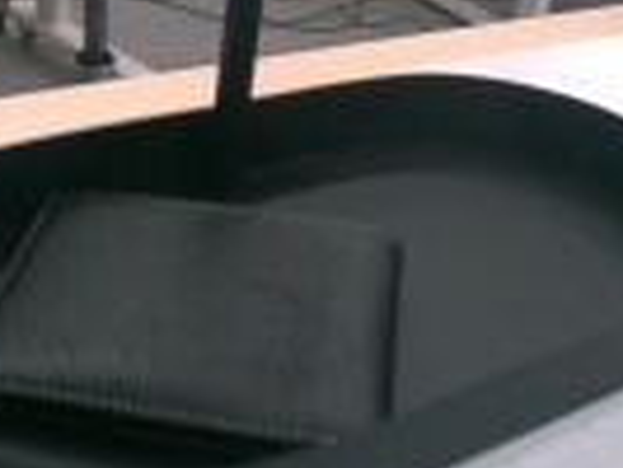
What distance separates point (358, 53) from point (180, 35), in cm? Return JSON. Answer: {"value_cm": 184.0}
Distance of point (264, 376) from the lens, in cm? Return JSON. Answer: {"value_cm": 26.2}
How far into the scene is point (180, 35), counting from the camera, in cm? Return JSON. Answer: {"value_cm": 233.0}
Could you tell me how far apart point (264, 376) and point (433, 138) really are, in cm? Return JSON. Answer: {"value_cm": 18.0}
Give me the range from the camera to point (395, 273). Measure in cm. Return JSON. Answer: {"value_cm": 31.2}
checking depth order, point (433, 138) or point (489, 264) nearer the camera? Return JSON. Answer: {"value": "point (489, 264)"}
